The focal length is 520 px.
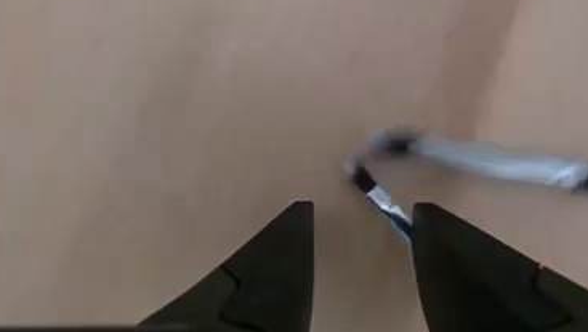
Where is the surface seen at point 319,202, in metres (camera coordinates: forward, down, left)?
(0.112, 0.008, -0.006)

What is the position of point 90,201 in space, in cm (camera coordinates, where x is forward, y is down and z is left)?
(10.6, 0.7, 4.1)

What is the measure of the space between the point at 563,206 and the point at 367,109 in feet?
0.172

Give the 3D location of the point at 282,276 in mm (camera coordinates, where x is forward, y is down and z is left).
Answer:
(73, 15, 1)

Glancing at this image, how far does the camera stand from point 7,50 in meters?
0.102

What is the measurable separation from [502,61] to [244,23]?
0.192ft

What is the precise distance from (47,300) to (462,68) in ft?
0.327

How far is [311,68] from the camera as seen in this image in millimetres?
109

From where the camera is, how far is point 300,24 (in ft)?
0.356

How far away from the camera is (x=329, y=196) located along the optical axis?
0.367 ft

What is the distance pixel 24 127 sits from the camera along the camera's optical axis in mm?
104

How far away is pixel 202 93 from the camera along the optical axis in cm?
10.7

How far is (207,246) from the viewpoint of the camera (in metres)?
0.110

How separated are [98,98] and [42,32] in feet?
0.054

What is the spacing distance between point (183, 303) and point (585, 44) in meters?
0.107

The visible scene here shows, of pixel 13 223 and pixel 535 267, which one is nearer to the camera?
pixel 535 267

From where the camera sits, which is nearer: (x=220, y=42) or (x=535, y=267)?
(x=535, y=267)

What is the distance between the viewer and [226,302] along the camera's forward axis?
0.219ft

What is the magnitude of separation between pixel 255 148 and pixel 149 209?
0.081 feet

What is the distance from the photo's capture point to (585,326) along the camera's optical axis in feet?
0.187

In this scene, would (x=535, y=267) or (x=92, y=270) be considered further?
(x=92, y=270)
